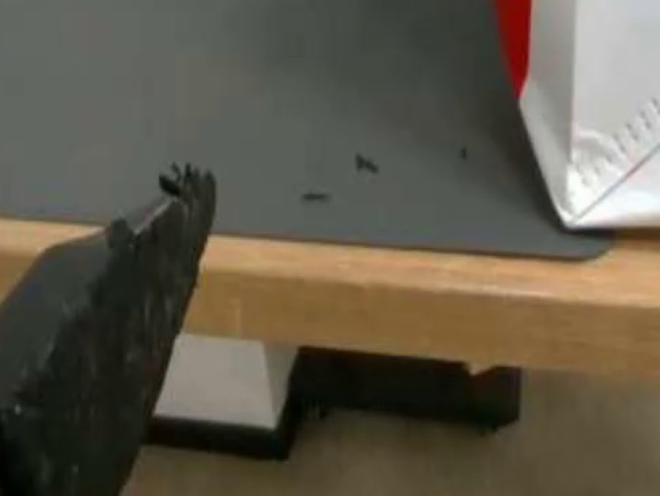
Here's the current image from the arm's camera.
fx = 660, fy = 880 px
the surface at [505, 437] depth (from camera) (inches) = 50.4
the surface at [322, 423] depth (inches) = 54.1
viewer distance to the surface at [337, 382] (inches) = 53.6
the surface at [96, 444] z distance from camera (inches) = 3.6
distance camera to the surface at [388, 72] (inches) = 15.0
farther one between the surface at [574, 99] and the surface at [66, 210] = surface at [66, 210]
